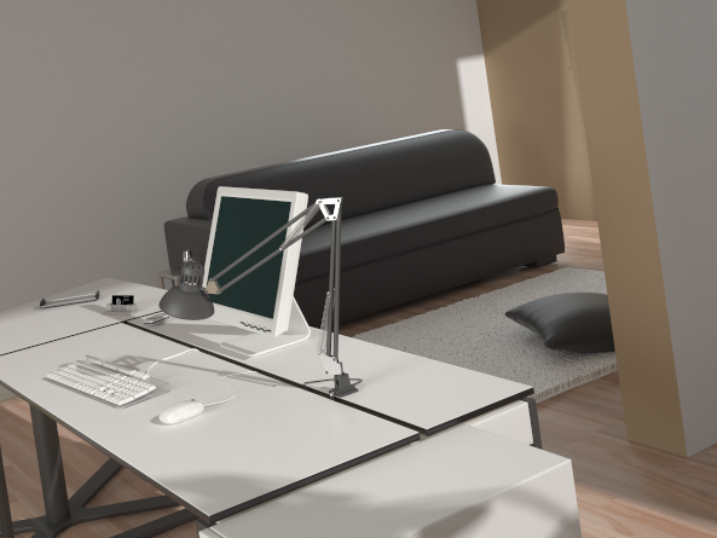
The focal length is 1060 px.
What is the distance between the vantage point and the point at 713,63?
364cm

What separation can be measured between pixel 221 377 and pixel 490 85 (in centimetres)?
589

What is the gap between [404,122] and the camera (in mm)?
7872

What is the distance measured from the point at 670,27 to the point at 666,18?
0.11 feet

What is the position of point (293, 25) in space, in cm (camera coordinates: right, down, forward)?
(-45, -168, 726)

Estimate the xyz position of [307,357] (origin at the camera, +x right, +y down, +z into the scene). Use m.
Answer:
(-0.13, 0.23, 2.88)

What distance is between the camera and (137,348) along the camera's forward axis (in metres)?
3.21

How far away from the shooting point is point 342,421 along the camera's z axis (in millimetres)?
2378

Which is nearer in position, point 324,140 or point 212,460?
point 212,460

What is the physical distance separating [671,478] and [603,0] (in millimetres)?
1533

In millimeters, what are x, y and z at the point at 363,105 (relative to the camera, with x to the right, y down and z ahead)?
(38, -1173, 7648)

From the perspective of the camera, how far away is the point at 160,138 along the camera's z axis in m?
6.78

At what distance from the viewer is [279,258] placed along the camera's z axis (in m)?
2.86

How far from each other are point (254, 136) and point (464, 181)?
4.79 ft

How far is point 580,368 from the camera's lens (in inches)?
181

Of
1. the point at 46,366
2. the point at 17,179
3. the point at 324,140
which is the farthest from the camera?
the point at 324,140

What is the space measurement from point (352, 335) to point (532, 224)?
1463mm

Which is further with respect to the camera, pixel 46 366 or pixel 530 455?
pixel 46 366

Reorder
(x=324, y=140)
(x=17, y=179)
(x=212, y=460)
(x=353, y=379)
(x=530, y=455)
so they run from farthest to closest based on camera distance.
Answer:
(x=324, y=140)
(x=17, y=179)
(x=353, y=379)
(x=212, y=460)
(x=530, y=455)

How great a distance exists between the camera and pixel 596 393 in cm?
437

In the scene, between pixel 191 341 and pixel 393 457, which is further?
pixel 191 341

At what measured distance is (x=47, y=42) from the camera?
630 cm

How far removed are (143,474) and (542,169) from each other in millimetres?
6194
